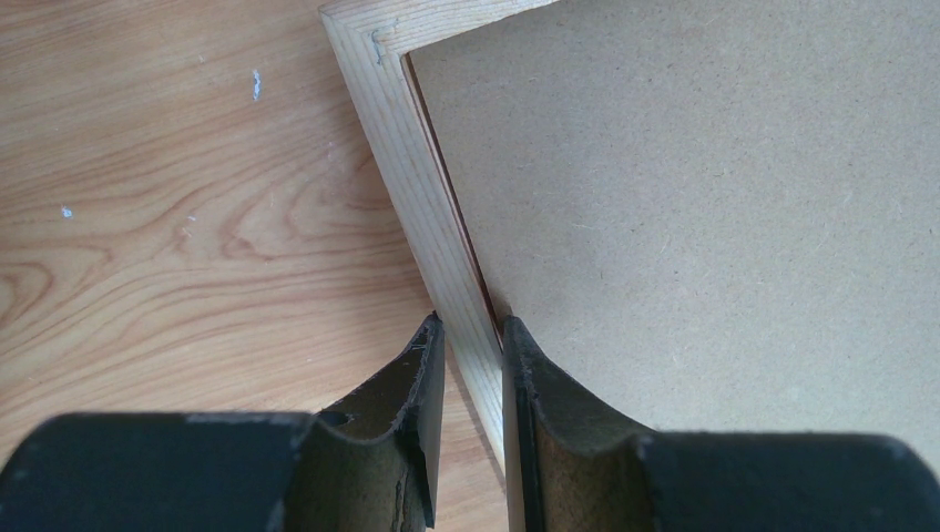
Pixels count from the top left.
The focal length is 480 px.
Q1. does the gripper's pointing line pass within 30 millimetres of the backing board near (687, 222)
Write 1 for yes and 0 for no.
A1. 0

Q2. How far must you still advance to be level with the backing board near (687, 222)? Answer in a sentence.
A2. Projected onto the approach axis, the distance from the fingertips to the backing board near (687, 222) comes to 2.6 centimetres.

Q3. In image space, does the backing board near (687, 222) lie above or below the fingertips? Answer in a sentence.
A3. The backing board near (687, 222) appears above the fingertips in the image.

